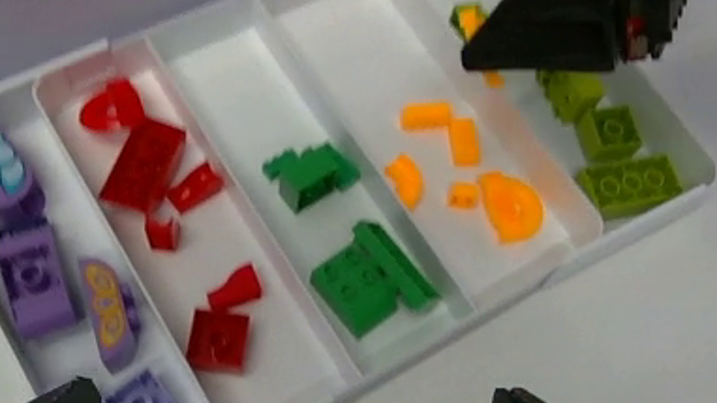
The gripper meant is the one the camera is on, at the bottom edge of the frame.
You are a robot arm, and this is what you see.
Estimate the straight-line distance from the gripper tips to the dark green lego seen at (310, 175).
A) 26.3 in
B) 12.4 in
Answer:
B
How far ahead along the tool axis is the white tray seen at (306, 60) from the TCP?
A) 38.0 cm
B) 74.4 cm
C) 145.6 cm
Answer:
A
